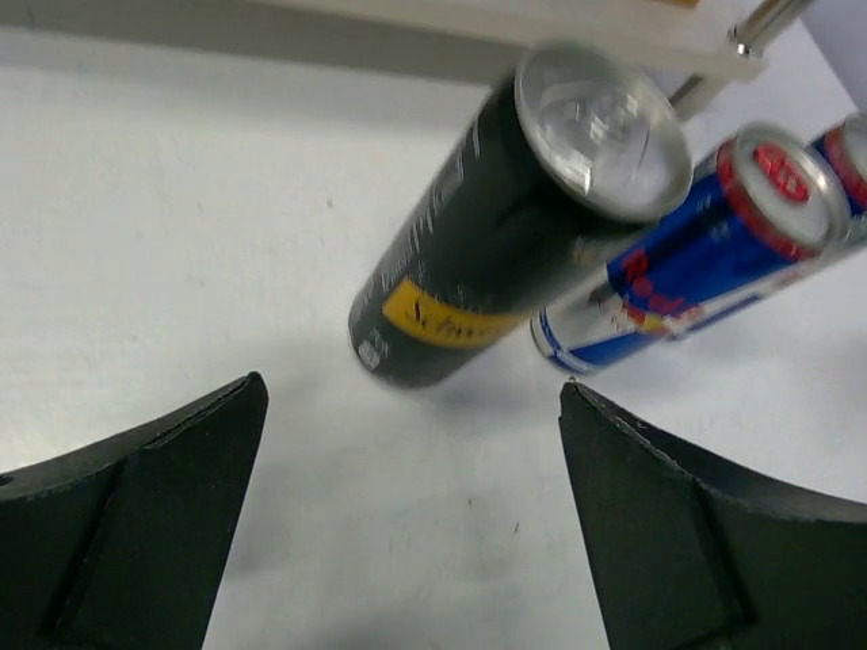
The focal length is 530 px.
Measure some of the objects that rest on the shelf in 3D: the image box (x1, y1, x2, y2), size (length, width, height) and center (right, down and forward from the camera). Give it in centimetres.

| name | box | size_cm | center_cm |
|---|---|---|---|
| black beverage can | [348, 43, 692, 387] | [5.7, 5.1, 14.6] | [1.4, -1.9, 19.1] |

